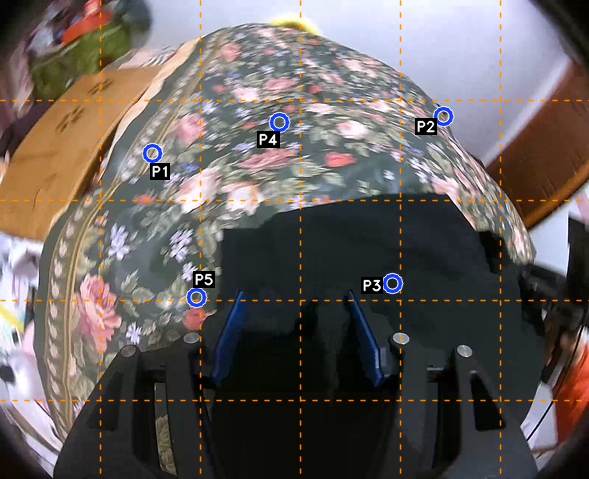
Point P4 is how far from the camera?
Roughly 27.2 centimeters from the viewpoint.
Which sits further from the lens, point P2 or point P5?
I think point P2.
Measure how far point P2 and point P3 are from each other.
Straight line: 70.2 centimeters.
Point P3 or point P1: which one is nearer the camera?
Going with point P3.
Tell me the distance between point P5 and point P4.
Roughly 23.9 centimeters in a straight line.
